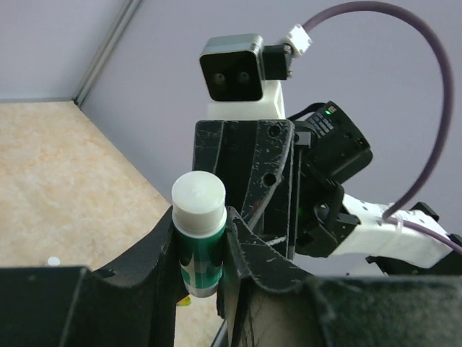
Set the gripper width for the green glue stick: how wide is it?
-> 1.6 cm
